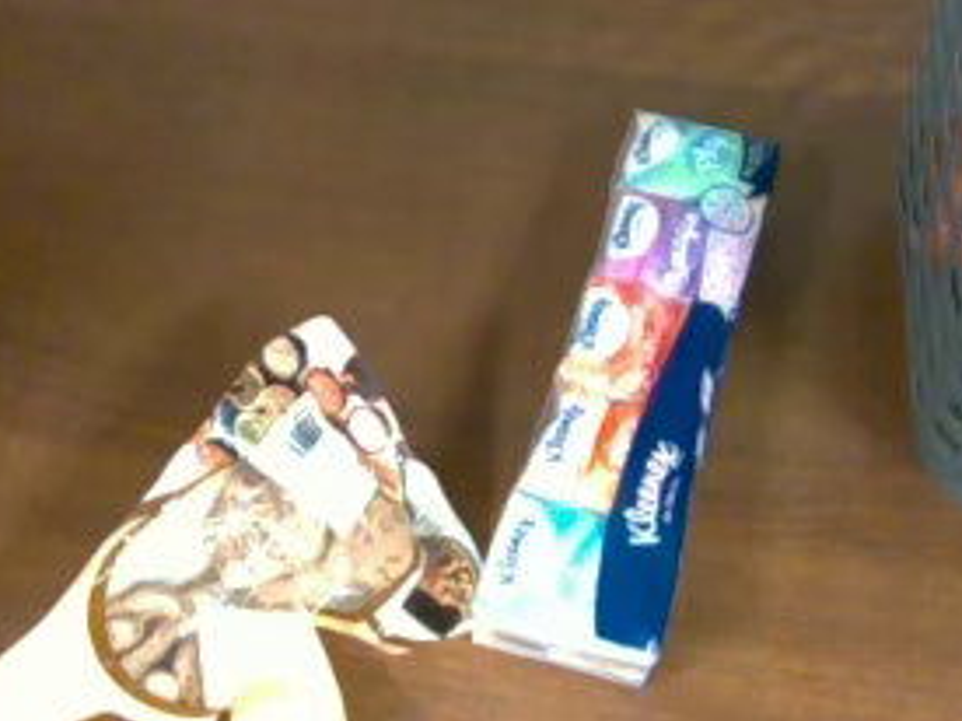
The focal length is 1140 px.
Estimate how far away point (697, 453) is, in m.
0.471
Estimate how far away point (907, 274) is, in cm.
53.4
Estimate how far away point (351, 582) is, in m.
0.460
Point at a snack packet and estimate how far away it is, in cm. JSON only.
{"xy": [585, 547], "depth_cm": 44.1}
